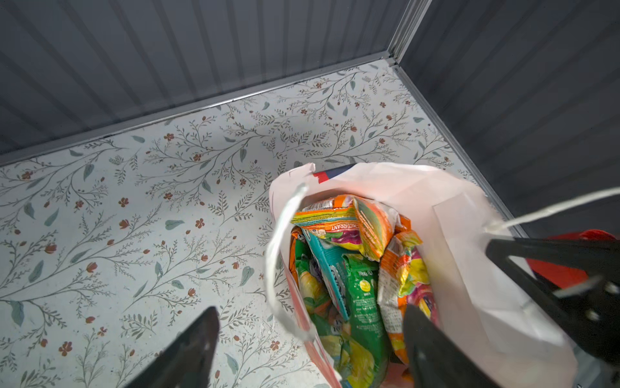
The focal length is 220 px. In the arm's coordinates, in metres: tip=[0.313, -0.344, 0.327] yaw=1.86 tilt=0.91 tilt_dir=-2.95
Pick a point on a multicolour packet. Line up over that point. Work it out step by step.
Multicolour packet: at (405, 288)
Spot straight below the gripper: (285, 307)
Offset right in the picture: about 0.116 m
Offset up in the picture: about 0.017 m
Picture right, in the arm's axes = (cos(yaw), sin(yaw)) = (cos(1.86), sin(1.86)) = (-0.285, 0.958)
Picture up, in the arm's axes = (-sin(yaw), cos(yaw)) = (-0.958, -0.285)
Move = offset right * picture right + offset up * picture up = 0.116 * (-0.285, 0.958) + 0.017 * (-0.958, -0.285) = (-0.049, 0.106) m
New position = tip + move = (0.313, -0.344) + (-0.049, 0.106) = (0.264, -0.238) m
Distance to move = sqrt((-0.049)^2 + 0.106^2) = 0.117 m
Lined up to begin with (within 0.02 m)? 0.117 >= 0.02, so no
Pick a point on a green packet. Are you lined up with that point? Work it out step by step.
Green packet: at (365, 356)
Spot straight below the gripper: (285, 307)
Offset right in the picture: about 0.073 m
Offset up in the picture: about -0.038 m
Picture right, in the arm's axes = (cos(yaw), sin(yaw)) = (cos(1.86), sin(1.86)) = (-0.285, 0.958)
Picture up, in the arm's axes = (-sin(yaw), cos(yaw)) = (-0.958, -0.285)
Move = offset right * picture right + offset up * picture up = 0.073 * (-0.285, 0.958) + (-0.038) * (-0.958, -0.285) = (0.016, 0.081) m
New position = tip + move = (0.313, -0.344) + (0.016, 0.081) = (0.329, -0.263) m
Distance to move = sqrt(0.016^2 + 0.081^2) = 0.083 m
Lined up (within 0.02 m)? 0.083 >= 0.02, so no
